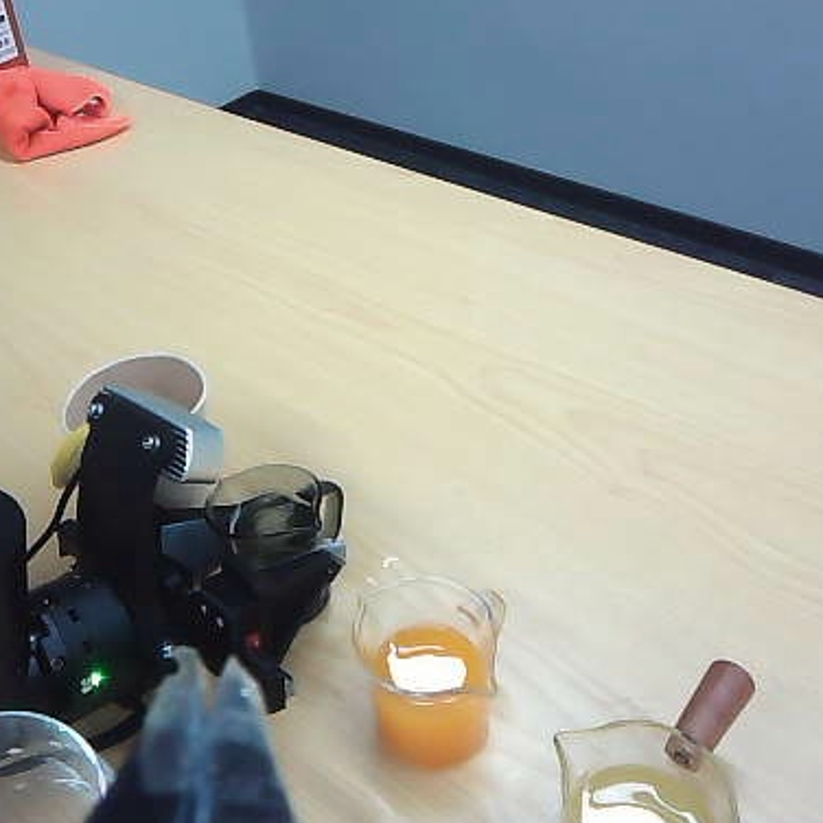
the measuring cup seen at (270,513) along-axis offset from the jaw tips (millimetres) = 300
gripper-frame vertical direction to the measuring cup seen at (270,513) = down
